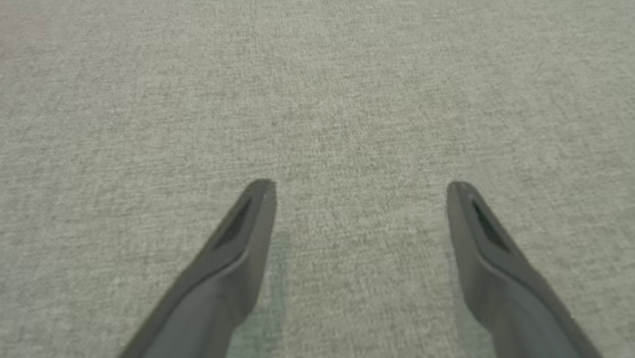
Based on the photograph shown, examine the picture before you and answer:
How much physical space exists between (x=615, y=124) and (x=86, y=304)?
0.17 metres

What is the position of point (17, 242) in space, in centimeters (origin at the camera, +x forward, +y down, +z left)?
(12.1, 1.7, 8.3)

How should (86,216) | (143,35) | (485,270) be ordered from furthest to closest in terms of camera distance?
(143,35) → (86,216) → (485,270)

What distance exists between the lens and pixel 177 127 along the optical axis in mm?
149

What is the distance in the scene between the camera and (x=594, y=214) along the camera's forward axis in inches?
4.51

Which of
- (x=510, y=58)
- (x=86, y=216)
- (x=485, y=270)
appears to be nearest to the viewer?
(x=485, y=270)

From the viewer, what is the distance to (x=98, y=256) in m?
0.12

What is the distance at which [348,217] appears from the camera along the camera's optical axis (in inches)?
4.70

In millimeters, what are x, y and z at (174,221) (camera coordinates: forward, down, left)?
(122, 12, 40)

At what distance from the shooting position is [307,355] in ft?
0.31

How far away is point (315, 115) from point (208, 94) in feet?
0.14

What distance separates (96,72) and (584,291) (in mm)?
188

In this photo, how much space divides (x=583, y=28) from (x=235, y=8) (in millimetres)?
166

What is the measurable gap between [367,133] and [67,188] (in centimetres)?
9.5

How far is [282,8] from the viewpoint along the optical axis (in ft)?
0.69

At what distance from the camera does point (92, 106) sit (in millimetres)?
160

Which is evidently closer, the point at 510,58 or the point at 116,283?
the point at 116,283

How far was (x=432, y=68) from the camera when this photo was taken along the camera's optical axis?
165mm

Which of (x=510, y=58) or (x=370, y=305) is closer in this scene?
(x=370, y=305)

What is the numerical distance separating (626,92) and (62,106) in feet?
0.69

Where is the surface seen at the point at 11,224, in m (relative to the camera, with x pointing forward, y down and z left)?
(0.125, 0.013, 0.087)

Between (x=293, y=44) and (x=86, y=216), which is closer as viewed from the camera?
(x=86, y=216)

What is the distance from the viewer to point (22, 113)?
6.33 inches
